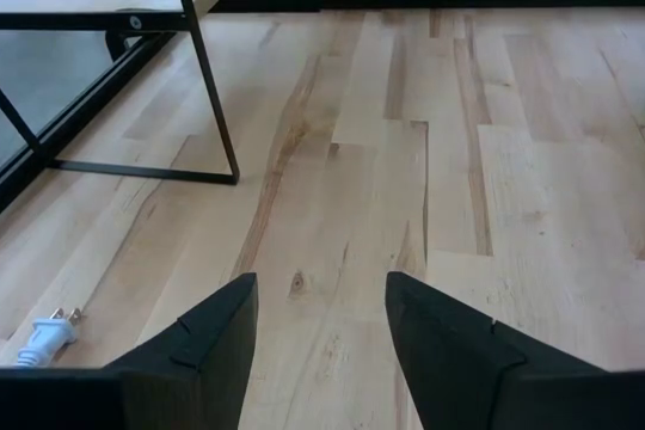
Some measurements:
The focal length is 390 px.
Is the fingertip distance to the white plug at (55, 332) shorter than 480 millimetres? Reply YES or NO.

YES.

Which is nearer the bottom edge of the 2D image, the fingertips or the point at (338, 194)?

The fingertips.

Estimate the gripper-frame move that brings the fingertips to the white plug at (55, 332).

Left by 153 millimetres, down by 90 millimetres, forward by 100 millimetres.

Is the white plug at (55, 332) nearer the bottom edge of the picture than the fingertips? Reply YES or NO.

YES.

